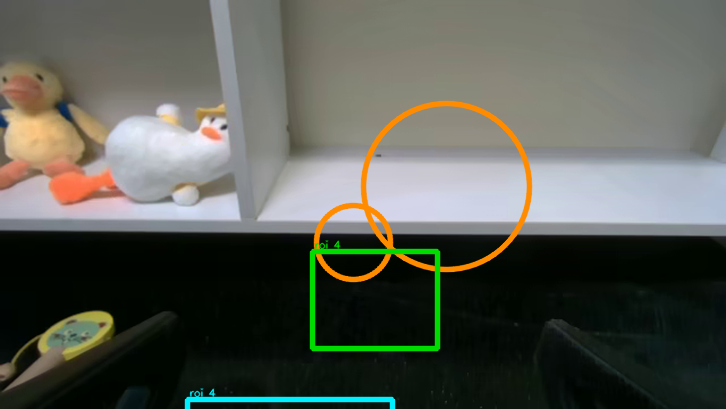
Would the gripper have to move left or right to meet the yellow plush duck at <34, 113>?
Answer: left
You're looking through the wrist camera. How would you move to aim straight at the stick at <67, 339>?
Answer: left: 23.5 centimeters; down: 15.6 centimeters
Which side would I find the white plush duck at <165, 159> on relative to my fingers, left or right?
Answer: left
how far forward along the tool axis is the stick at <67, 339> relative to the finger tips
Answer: 13.0 centimeters
